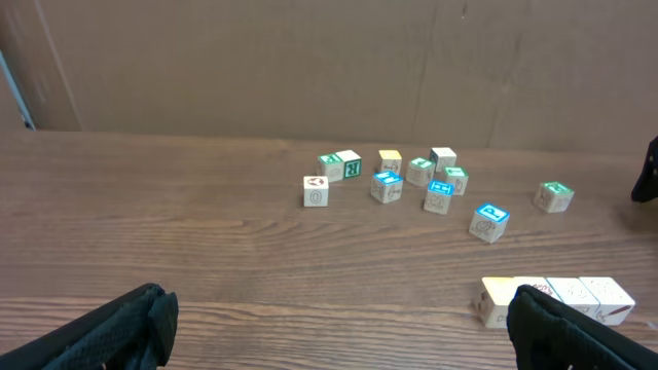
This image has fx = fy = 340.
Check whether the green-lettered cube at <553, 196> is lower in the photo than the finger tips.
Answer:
Nope.
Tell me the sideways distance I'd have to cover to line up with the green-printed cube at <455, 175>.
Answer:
17.4 centimetres to the right.
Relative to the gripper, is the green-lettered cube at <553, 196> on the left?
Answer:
Nope.
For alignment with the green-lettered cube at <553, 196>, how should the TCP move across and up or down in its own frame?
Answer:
Go 29.3 centimetres to the right and 13.1 centimetres down.
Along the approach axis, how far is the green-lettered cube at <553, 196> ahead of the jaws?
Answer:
Close to 31.3 centimetres.
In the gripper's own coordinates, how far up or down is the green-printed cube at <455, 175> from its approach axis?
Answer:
The gripper's vertical error to the green-printed cube at <455, 175>, expressed in its own frame, is 11.7 centimetres down.
